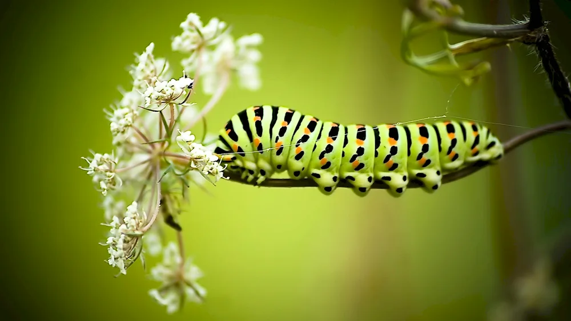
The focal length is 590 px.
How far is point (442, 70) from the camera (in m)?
0.08
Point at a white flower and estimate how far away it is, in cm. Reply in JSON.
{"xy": [125, 238], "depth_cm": 7.8}
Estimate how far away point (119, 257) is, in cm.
7.7
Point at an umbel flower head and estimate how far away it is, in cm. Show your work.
Position in the image: (167, 150)
Endpoints: (125, 273), (198, 17)
Size in the image = √((198 − 125)² + (273 − 17)²) = 266 px
Actual size ≈ 3.9 cm
Depth = focal length × actual size / size in the image = 590 × 3.9 / 266 = 8.7 cm
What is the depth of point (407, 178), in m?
0.09
